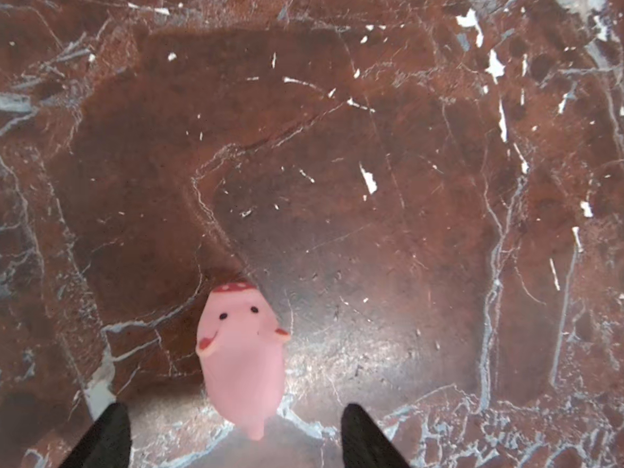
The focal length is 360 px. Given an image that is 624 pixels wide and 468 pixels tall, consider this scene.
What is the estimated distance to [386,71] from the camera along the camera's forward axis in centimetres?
16.9

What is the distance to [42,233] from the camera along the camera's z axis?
0.388ft

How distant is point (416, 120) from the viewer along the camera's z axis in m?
0.175

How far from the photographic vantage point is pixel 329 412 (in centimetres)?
16.2

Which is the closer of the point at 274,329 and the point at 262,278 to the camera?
the point at 274,329

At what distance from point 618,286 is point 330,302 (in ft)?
0.510

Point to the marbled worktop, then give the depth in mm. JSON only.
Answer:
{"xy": [448, 182], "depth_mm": 182}

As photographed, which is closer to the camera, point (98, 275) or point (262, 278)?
point (98, 275)

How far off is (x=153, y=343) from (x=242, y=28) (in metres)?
0.126

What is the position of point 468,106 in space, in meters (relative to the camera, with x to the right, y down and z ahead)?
(0.071, -0.056, 0.185)

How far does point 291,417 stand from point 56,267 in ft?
0.368

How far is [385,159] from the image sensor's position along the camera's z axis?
0.557ft

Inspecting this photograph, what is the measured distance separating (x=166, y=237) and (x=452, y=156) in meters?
0.135

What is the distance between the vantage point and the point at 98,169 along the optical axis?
4.92 inches

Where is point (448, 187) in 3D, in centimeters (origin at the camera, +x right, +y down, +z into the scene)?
(6.1, -2.1, 18.2)

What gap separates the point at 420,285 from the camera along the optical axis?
0.581 ft

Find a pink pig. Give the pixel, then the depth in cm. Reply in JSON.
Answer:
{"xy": [242, 358], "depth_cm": 12.1}

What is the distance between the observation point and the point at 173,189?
0.446ft
